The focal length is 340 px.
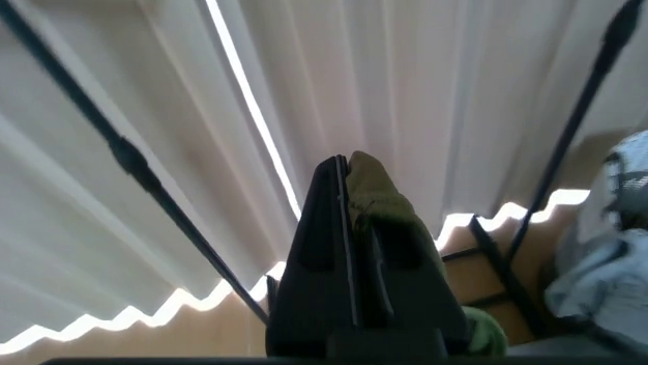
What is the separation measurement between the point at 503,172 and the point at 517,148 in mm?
105

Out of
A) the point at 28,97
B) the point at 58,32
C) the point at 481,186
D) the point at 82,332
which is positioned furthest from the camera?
the point at 82,332

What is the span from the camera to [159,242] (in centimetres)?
91.0

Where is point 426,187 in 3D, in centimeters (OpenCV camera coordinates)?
(29.8, 1.3, 98.2)

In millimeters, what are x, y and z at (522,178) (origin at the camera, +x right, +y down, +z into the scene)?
(624, -12, 1063)

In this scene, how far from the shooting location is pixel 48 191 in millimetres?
761

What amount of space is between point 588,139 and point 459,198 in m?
0.39

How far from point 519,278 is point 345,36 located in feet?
3.04

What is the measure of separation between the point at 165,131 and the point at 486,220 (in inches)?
41.40

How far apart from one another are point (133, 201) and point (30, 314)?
0.74m

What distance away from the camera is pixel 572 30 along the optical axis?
0.68 m

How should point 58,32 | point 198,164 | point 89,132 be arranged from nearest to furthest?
point 58,32
point 89,132
point 198,164

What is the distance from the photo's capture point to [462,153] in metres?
0.94

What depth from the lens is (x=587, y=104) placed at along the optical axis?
0.59m

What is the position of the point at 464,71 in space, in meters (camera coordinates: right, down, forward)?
(0.289, -0.230, 0.696)

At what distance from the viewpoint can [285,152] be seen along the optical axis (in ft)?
2.46

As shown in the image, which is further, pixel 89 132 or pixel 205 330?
pixel 205 330

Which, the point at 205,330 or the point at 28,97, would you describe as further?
the point at 205,330

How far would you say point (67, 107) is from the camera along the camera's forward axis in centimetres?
60.0

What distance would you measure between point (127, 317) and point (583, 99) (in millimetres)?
1475

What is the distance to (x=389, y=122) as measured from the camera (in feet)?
2.64

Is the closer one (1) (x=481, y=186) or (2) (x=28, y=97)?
(2) (x=28, y=97)

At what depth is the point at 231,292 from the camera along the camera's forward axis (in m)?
1.22
